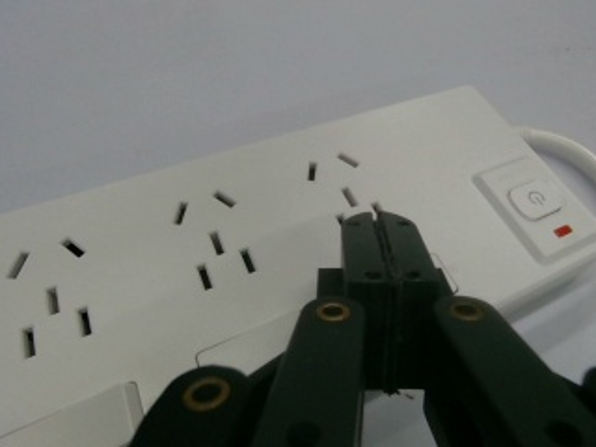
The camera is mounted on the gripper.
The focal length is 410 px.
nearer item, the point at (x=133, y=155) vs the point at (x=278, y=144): The point at (x=278, y=144)
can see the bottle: No
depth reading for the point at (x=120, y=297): 112 millimetres
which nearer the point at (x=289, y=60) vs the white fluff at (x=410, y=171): White fluff not found
